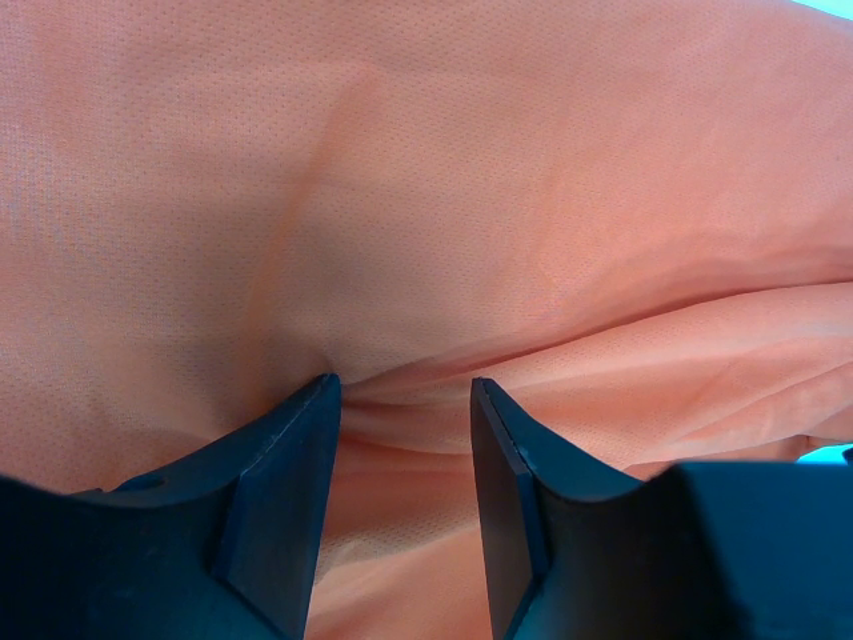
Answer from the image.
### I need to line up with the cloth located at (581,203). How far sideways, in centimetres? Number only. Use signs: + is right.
+5.4

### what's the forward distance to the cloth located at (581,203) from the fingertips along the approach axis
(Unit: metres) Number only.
0.048

